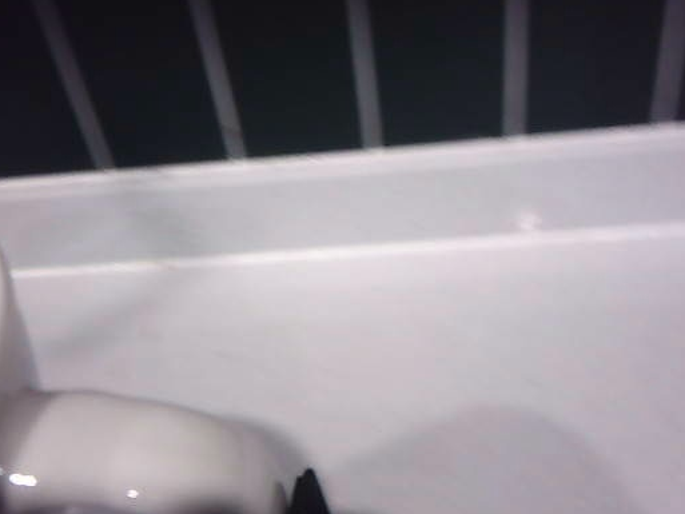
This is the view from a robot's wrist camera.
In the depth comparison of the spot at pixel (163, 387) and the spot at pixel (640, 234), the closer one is the spot at pixel (163, 387).
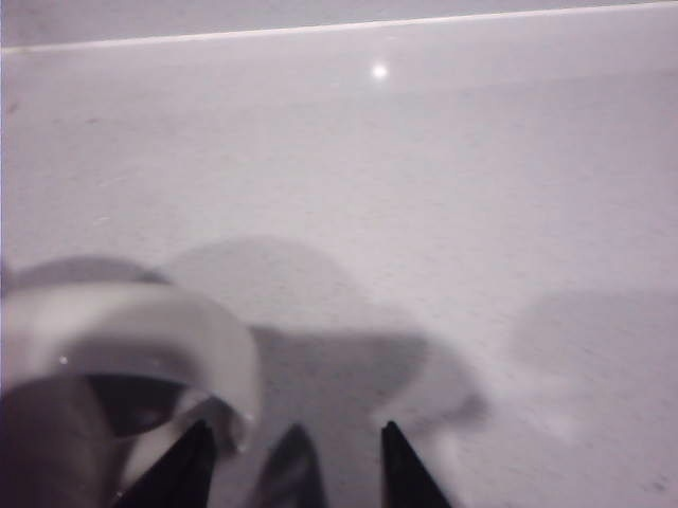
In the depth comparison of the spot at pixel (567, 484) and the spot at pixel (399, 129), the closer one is the spot at pixel (567, 484).
